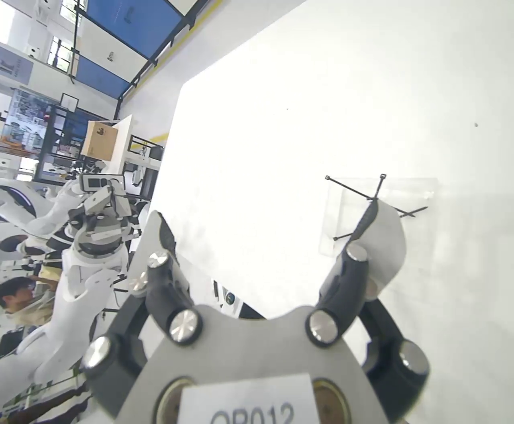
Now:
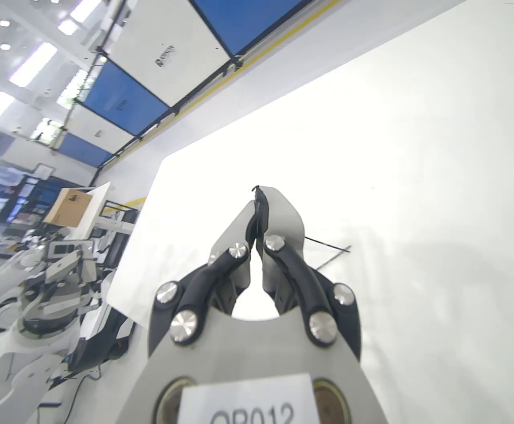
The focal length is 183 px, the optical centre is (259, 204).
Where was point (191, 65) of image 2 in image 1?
out of view
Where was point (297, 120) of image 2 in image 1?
[367, 15]
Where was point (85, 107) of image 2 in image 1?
[91, 20]
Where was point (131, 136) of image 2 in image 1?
[145, 60]
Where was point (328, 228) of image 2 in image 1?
[389, 179]
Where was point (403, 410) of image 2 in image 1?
[443, 372]
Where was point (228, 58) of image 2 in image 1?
out of view
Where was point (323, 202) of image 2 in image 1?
[389, 144]
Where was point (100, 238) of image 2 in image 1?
[133, 172]
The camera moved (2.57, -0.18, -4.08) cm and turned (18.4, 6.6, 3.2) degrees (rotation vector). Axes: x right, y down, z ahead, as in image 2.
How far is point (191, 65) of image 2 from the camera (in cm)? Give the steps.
In image 1: out of view, so can't triangulate
Estimated depth ~ 231.2 cm
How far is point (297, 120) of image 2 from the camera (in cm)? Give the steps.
In image 1: (367, 15)
Lens distortion: small
With the camera's turn undone = (367, 15) rotated by (-18.4, -6.6, -3.2) degrees = (315, 111)
Disparity in x = 315 - 297 = 18 px
Pixels from centre = 315 - 259 = 56 px
Depth = (focal length * move right - pixels from centre * move ahead) / disparity = (183 * 2.57 - 56 * (-4.08)) / 18 = (470.31 - (-228.48)) / 18 = 698.79 / 18 = 38.8 cm
